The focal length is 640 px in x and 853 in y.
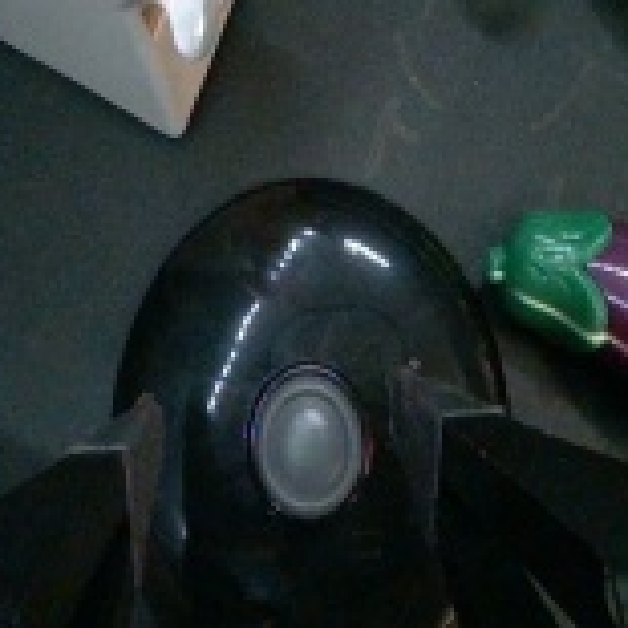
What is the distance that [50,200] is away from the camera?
0.187 m

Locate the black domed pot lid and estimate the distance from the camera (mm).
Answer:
(293, 459), 156 mm

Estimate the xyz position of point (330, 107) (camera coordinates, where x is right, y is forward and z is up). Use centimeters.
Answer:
(0.5, 19.0, 4.6)

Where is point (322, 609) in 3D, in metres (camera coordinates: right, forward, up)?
(0.002, 0.166, -0.058)

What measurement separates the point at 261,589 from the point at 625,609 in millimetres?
109

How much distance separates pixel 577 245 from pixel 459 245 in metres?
0.034

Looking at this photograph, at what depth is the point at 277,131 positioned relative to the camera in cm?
18.9

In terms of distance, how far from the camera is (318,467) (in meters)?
0.155

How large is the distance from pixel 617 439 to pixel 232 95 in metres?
0.133

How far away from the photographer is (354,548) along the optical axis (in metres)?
0.166

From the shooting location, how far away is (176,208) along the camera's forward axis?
18.8 centimetres

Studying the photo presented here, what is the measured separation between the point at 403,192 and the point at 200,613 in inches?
4.16

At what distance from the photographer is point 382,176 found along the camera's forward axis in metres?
0.189

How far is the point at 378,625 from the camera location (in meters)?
0.168

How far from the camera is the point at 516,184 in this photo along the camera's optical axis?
0.621ft
